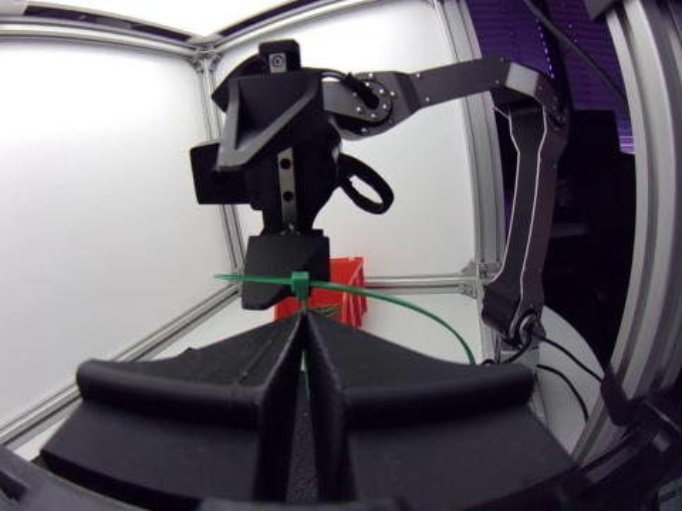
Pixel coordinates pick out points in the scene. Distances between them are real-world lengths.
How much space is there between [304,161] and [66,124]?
2.069ft

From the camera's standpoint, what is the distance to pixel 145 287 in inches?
26.32

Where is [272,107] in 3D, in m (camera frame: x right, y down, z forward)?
(-0.030, -0.067, 0.133)

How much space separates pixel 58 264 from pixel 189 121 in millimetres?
551

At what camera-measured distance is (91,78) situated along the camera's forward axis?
1.548ft

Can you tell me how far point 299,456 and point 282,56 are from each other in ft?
1.370

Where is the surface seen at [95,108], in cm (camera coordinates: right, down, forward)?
(-53.3, -31.9, 50.2)

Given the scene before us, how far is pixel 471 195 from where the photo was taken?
72.5 centimetres

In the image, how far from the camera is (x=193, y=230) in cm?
82.8

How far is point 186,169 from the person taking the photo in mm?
796

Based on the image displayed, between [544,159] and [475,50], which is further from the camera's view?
[475,50]

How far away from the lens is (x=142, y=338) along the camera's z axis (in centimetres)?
63.8

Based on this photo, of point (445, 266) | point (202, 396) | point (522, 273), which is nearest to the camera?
point (202, 396)

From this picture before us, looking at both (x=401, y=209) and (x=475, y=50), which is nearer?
(x=475, y=50)

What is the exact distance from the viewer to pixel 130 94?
1.924ft

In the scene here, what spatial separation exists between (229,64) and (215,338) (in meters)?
0.772

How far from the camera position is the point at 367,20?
2.131 feet
